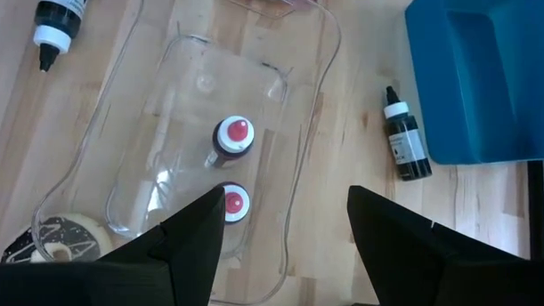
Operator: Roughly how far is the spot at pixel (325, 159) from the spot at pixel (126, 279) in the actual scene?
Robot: Roughly 317 mm in a straight line.
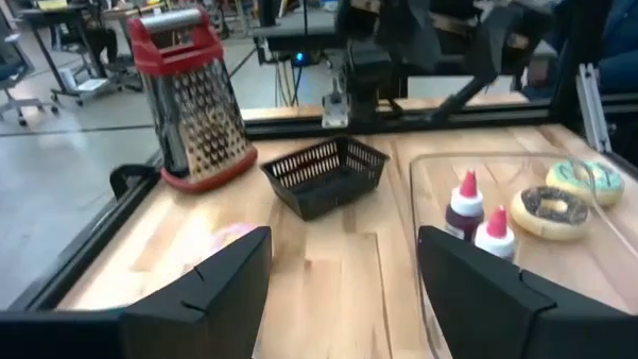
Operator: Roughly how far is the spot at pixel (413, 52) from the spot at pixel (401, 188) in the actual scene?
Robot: Roughly 264 mm in a straight line.
